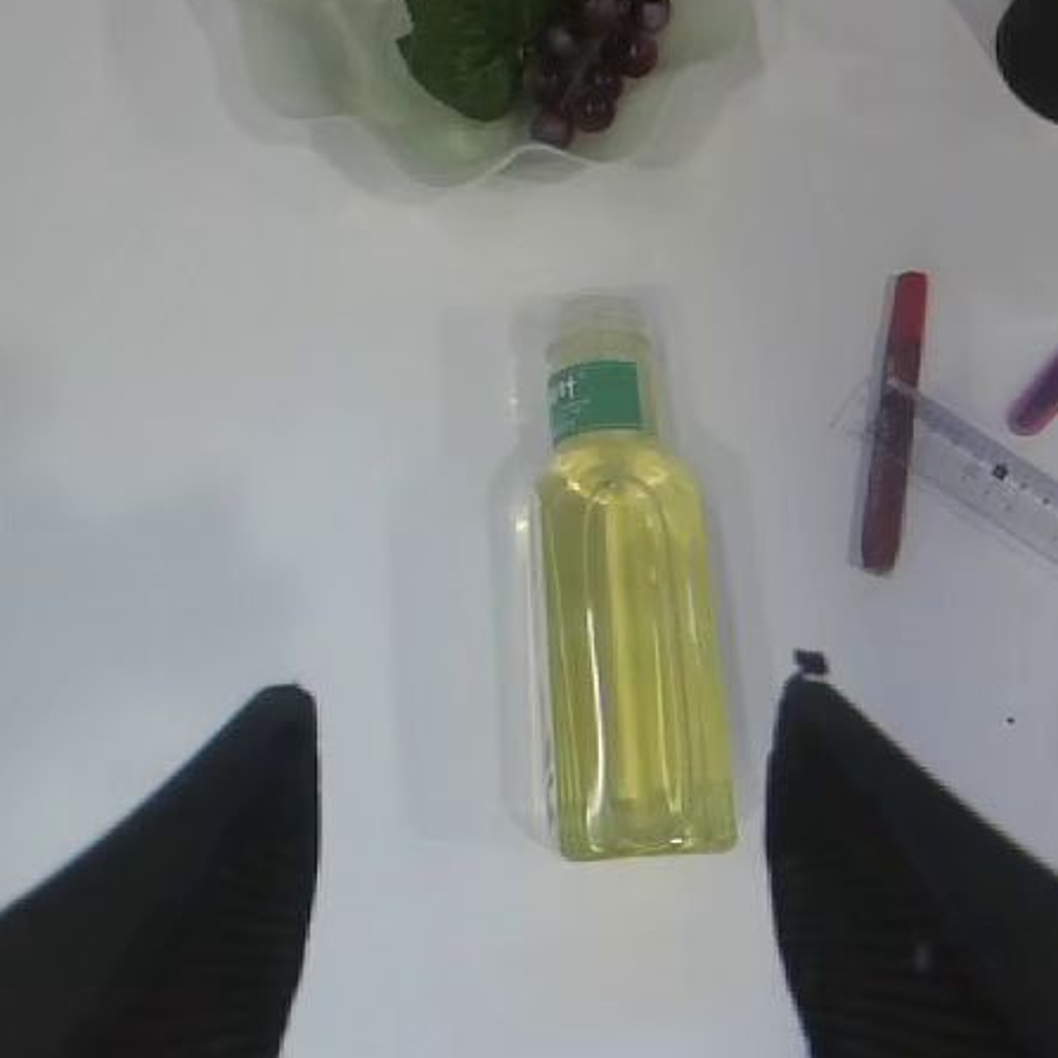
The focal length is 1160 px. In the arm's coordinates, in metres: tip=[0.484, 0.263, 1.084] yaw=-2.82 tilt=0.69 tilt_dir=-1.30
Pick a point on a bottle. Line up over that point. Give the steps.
Bottle: at (623, 611)
Going straight down, the gripper lands at: (494, 825)
Error right in the picture ≈ 0.044 m
Error up in the picture ≈ 0.071 m
Picture right, in the arm's axes = (cos(yaw), sin(yaw)) = (cos(-2.82), sin(-2.82)) = (-0.949, -0.316)
Picture up, in the arm's axes = (-sin(yaw), cos(yaw)) = (0.316, -0.949)
Move = error right × picture right + error up × picture up = 0.044 × (-0.949, -0.316) + 0.071 × (0.316, -0.949) = (-0.019, -0.081) m
Target = tip + move = (0.484, 0.263) + (-0.019, -0.081) = (0.465, 0.182) m
Length of the move = √((-0.019)² + (-0.081)²) = 0.083 m
Lined up already (within 0.02 m)? 0.083 ≥ 0.02, so no
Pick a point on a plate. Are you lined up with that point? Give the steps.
Plate: at (289, 34)
Going straight down, the gripper lands at: (494, 825)
Error right in the picture ≈ -0.090 m
Error up in the picture ≈ 0.315 m
Picture right, in the arm's axes = (cos(yaw), sin(yaw)) = (cos(-2.82), sin(-2.82)) = (-0.949, -0.316)
Picture up, in the arm's axes = (-sin(yaw), cos(yaw)) = (0.316, -0.949)
Move = error right × picture right + error up × picture up = -0.090 × (-0.949, -0.316) + 0.315 × (0.316, -0.949) = (0.185, -0.270) m
Target = tip + move = (0.484, 0.263) + (0.185, -0.270) = (0.669, -0.007) m
Length of the move = √(0.185² + (-0.270)²) = 0.327 m
Lined up (within 0.02 m)? 0.327 ≥ 0.02, so no
